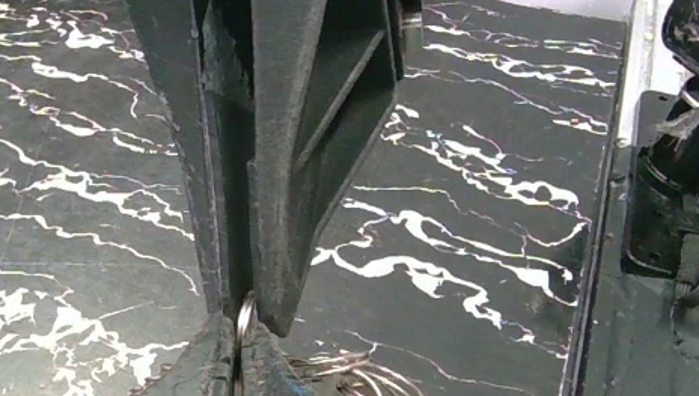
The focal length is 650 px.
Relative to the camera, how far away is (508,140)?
0.484m

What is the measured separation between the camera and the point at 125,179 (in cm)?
40.8

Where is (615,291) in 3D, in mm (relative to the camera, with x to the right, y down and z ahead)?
(147, 53, 387)

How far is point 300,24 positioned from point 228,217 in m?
0.043

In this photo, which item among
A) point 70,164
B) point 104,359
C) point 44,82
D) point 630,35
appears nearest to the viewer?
point 104,359

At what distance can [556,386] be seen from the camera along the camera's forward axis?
0.329 m

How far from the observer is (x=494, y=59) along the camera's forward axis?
1.879ft

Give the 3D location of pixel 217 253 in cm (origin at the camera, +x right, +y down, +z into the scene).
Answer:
(-2.9, 1.2, 14.1)

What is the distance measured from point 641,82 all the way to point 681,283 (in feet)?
0.739

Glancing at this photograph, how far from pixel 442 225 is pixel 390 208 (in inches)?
1.28

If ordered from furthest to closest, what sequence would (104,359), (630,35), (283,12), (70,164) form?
(630,35)
(70,164)
(104,359)
(283,12)

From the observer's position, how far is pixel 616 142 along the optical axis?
490mm

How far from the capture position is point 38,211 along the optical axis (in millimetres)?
377

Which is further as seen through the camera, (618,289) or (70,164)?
(70,164)

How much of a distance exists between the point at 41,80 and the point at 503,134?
0.350 metres

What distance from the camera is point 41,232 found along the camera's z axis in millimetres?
364

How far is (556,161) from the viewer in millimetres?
471

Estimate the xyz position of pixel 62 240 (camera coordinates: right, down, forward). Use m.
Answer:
(-0.168, 0.024, 0.362)

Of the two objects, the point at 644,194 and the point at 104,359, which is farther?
the point at 644,194

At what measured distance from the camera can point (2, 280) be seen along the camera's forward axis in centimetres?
33.3

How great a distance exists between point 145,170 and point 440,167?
196mm

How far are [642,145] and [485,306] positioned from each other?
0.625 ft

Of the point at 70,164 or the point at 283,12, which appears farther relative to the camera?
the point at 70,164
